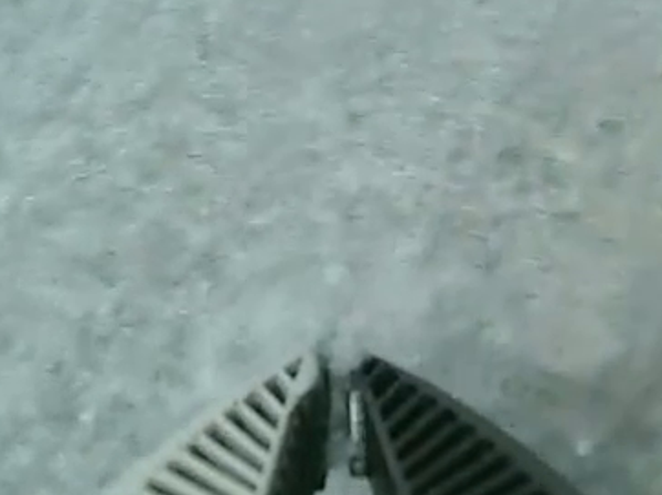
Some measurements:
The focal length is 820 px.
Identify the one closer to the camera: pixel (x=639, y=26) or pixel (x=185, y=468).
[A] pixel (x=639, y=26) [B] pixel (x=185, y=468)
-> [B] pixel (x=185, y=468)
Pixel (x=458, y=455) — depth?
[A] 0.10 m [B] 0.05 m
-> [A] 0.10 m
What's the distance to pixel (x=57, y=99) from the camera position?
[A] 0.06 m [B] 0.21 m [C] 0.11 m [D] 0.41 m
-> [B] 0.21 m
Pixel (x=57, y=221) — depth?
[A] 0.20 m [B] 0.10 m
-> [A] 0.20 m
What's the 3D distance pixel (x=44, y=282) to pixel (x=185, y=468)?
[A] 0.11 m [B] 0.05 m
-> [A] 0.11 m
Find the real distance, not the image one, between pixel (x=639, y=26) and pixel (x=57, y=99).
[A] 0.15 m [B] 0.08 m
-> [A] 0.15 m
I'm checking: pixel (x=44, y=282) further than 0.12 m from the camera?
[A] No [B] Yes
-> [B] Yes
